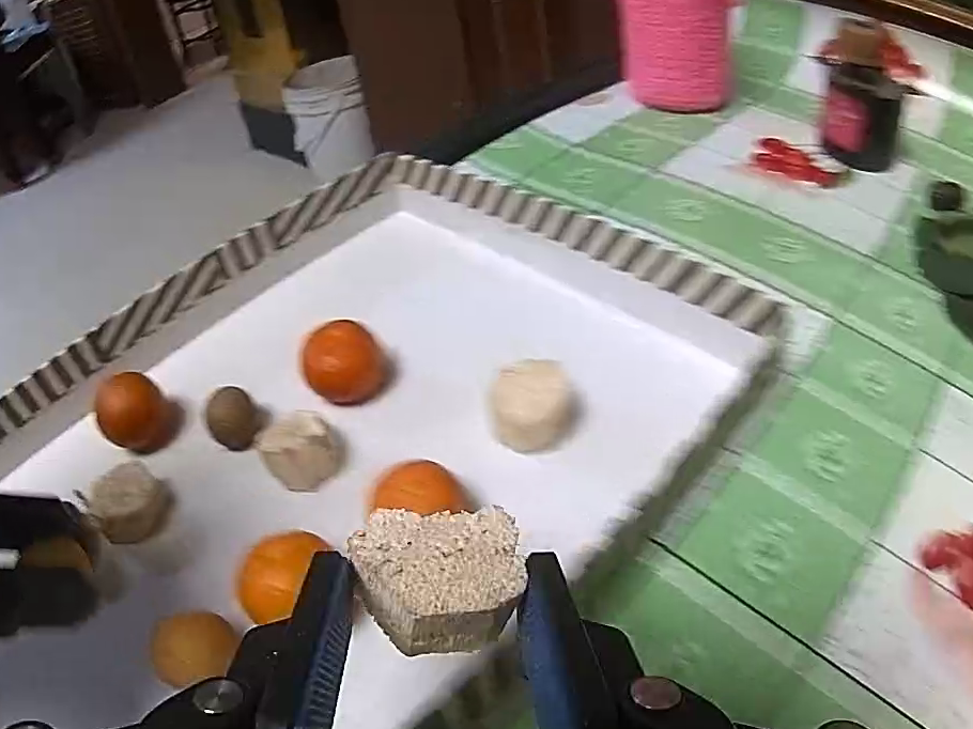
From the camera's viewpoint, should the orange at (273,571) be moved right or left to close the sideways gap to the tan crumbly block at (439,580)?
[a] left
[b] right
b
For the orange at (273,571) and the tan crumbly block at (439,580) to be equally far from the camera by moving only the orange at (273,571), should the orange at (273,571) go away from the camera or toward the camera?
[a] toward the camera
[b] away from the camera
a
To bring the small brown round fruit at (189,644) toward the tan crumbly block at (439,580), should the gripper drag it rightward in the image?
[a] no
[b] yes
b
Suppose someone insists the orange at (273,571) is not closer to the camera than the tan crumbly block at (439,580). Are they wrong or right?
[a] right
[b] wrong
a
Poking the orange at (273,571) so it moves away from the image's vertical centre line: left or right side?
[a] left
[b] right
b
